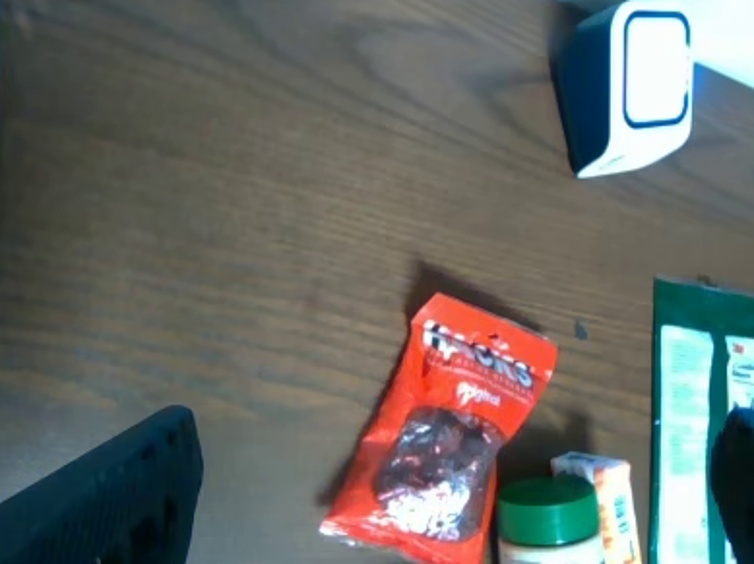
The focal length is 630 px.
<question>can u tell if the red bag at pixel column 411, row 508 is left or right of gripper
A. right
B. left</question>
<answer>B</answer>
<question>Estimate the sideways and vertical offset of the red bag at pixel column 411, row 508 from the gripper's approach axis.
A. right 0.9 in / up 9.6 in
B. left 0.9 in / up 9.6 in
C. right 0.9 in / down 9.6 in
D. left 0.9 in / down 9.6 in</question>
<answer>D</answer>
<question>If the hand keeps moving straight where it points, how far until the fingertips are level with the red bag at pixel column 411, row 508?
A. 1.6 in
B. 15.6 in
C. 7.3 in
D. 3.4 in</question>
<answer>C</answer>
